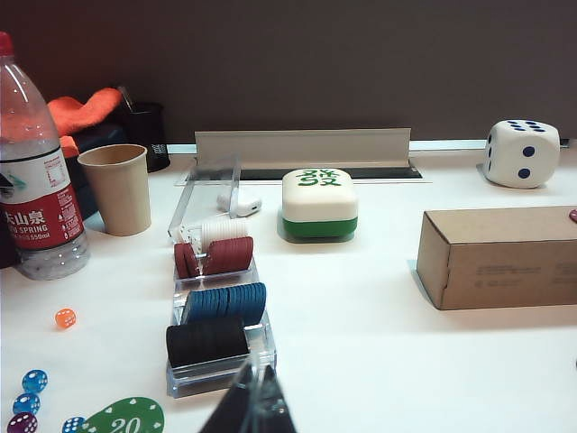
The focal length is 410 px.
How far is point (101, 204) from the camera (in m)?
0.475
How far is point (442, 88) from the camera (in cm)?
69.7
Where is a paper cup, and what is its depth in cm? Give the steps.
Pixel: (115, 188)
Edge pixels: (111, 145), (118, 235)
Span in the image = √((118 − 111)² + (235 − 145)²) = 90 px
Real span ≈ 10.9 cm
Distance from the camera = focal length × real span / span in the image = 410 × 10.9 / 90 = 49.7 cm
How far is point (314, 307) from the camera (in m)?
0.367
